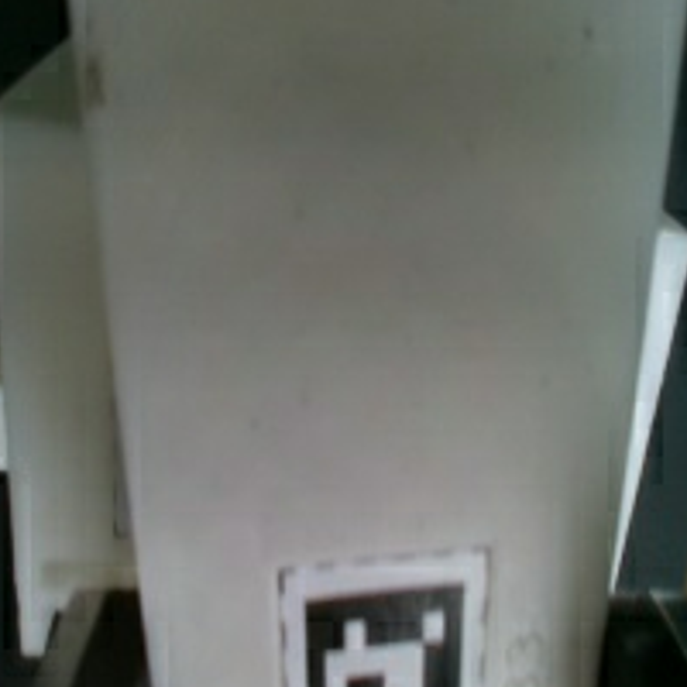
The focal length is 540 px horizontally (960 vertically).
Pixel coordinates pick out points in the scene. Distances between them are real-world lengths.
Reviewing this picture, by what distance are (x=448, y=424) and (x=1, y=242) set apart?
0.078m

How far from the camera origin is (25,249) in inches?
3.65

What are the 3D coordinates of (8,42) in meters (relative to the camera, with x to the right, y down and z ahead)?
(-0.124, -0.063, 0.200)

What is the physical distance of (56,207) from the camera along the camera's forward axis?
0.092 m

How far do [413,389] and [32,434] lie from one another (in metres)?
0.076

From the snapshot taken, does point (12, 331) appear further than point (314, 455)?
Yes

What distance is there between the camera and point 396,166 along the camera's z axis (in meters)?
0.057

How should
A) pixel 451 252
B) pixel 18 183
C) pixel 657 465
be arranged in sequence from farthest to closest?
pixel 657 465
pixel 18 183
pixel 451 252

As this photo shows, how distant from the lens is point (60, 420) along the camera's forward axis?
100mm

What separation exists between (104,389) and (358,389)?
6.0 centimetres

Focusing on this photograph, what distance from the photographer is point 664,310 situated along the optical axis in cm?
10.3

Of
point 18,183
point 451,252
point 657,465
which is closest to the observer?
point 451,252

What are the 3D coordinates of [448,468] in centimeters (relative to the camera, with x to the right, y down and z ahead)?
(1.2, 0.8, 6.4)

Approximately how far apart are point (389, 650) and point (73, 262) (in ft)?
0.216

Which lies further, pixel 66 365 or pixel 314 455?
pixel 66 365

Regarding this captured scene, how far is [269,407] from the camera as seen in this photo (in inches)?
2.40

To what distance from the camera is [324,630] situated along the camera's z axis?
67 millimetres

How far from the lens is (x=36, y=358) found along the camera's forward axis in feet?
0.319

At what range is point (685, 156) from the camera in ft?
0.807

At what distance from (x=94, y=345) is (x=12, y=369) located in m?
0.015

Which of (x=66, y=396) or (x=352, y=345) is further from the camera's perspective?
(x=66, y=396)

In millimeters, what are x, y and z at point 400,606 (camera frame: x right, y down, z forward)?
(7, 18, 67)
